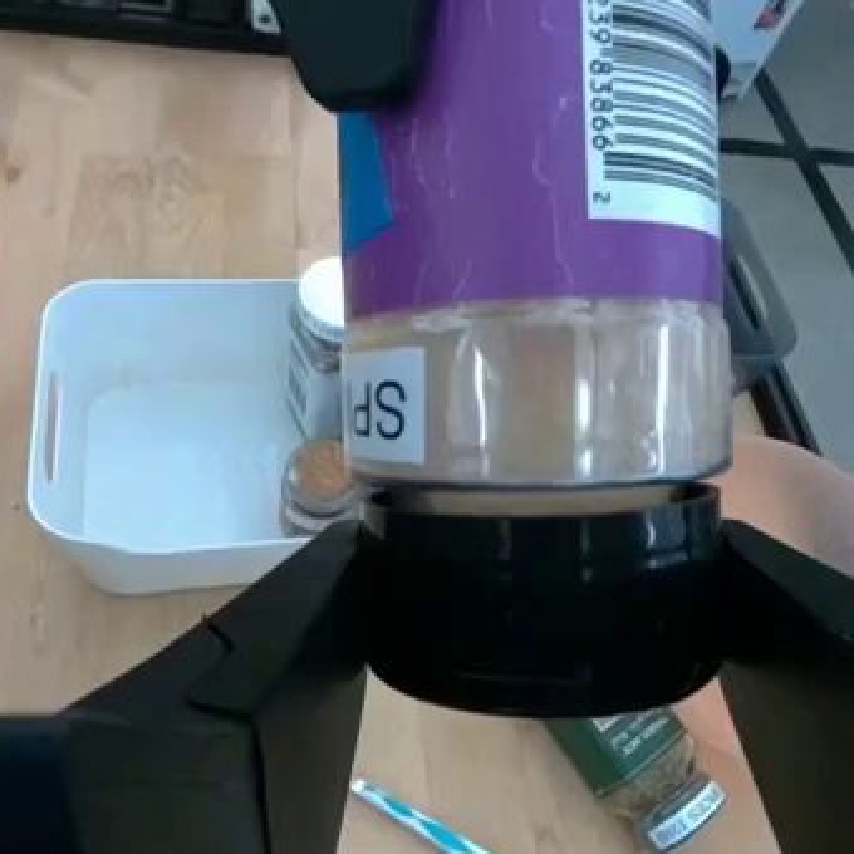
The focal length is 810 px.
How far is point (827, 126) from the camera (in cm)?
242.9
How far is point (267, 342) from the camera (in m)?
0.449
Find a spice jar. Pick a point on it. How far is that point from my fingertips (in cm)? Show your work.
Where the fingertips would meet: at (534, 553), depth: about 10.9 cm
Spice jar: at (634, 752), depth: about 36.2 cm
Forward = object depth - fingertip depth = 36.2 - 10.9 = 25.3 cm
Right of the fingertips: about 6.9 cm
Down from the fingertips: about 13.3 cm
Distance = sqrt(forward^2 + right^2 + down^2) = sqrt(25.3^2 + 6.9^2 + 13.3^2) = 29.4 cm
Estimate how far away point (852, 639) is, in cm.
7.0
